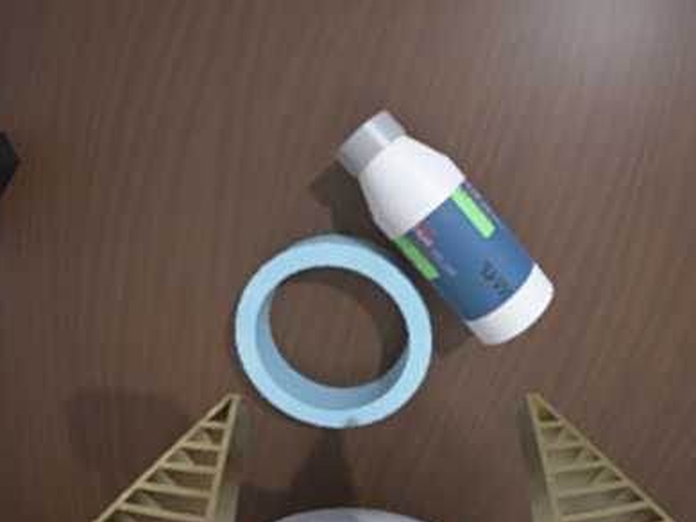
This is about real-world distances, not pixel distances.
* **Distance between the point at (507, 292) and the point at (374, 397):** 88 mm
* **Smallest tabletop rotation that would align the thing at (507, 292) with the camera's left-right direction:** 47 degrees
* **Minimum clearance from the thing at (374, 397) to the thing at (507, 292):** 7 mm
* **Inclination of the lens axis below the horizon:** 76 degrees
